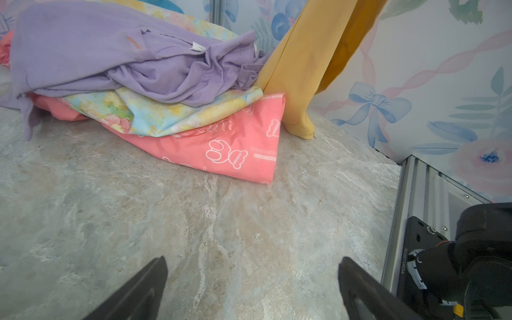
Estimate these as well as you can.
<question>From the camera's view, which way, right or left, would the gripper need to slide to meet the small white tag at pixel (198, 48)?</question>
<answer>left</answer>
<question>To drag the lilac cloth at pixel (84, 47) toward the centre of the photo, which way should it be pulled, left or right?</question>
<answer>right</answer>
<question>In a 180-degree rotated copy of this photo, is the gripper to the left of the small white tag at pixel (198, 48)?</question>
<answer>yes</answer>
